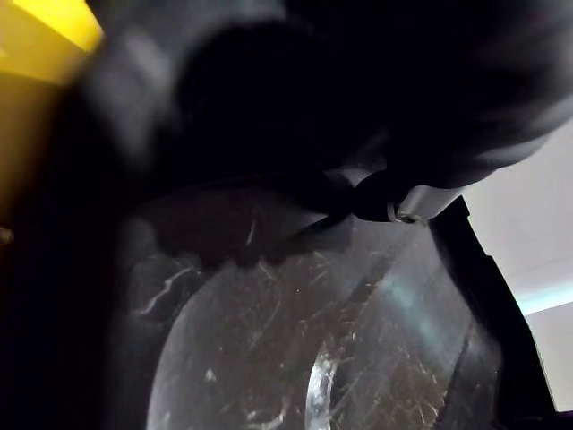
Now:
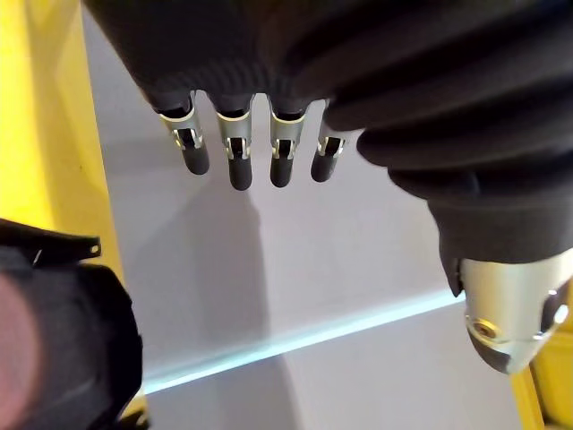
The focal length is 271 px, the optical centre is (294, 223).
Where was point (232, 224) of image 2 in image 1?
hidden
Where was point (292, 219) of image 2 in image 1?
hidden
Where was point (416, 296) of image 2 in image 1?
out of view
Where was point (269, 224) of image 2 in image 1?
hidden
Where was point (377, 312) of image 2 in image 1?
out of view
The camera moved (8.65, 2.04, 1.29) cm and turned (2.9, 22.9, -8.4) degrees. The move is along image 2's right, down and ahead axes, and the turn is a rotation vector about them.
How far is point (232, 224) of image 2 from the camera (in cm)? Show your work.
Same point in image 1: hidden, so can't triangulate
Estimated depth ≈ 73.6 cm
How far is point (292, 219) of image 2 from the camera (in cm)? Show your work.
Same point in image 1: hidden, so can't triangulate
Estimated depth ≈ 78.0 cm
